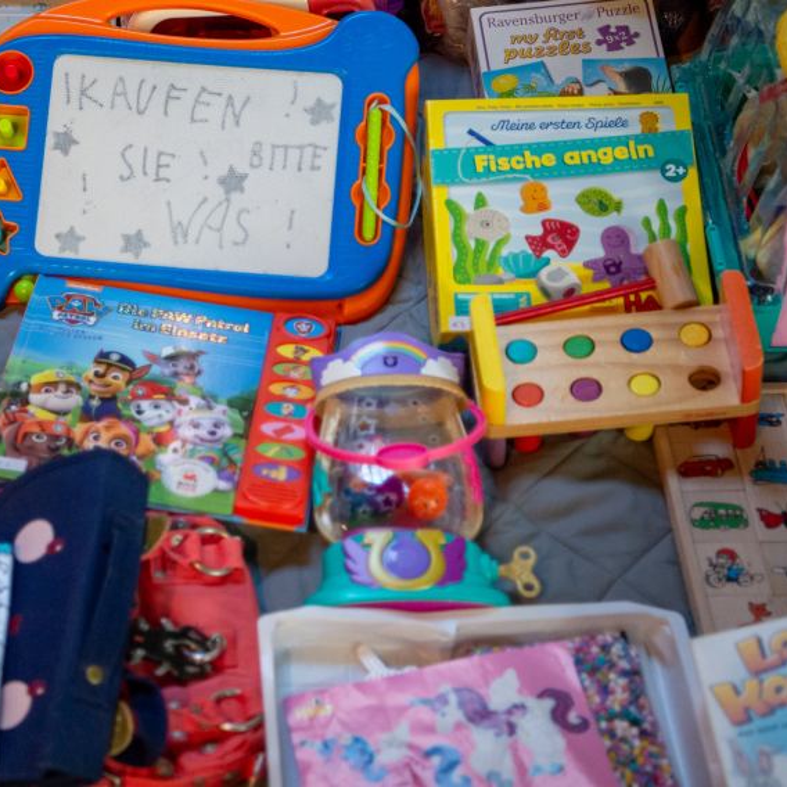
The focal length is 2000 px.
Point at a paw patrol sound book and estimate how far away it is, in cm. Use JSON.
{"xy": [161, 398], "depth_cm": 151.6}
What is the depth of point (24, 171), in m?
1.602
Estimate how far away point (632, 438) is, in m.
1.484
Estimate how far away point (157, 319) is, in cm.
155.9
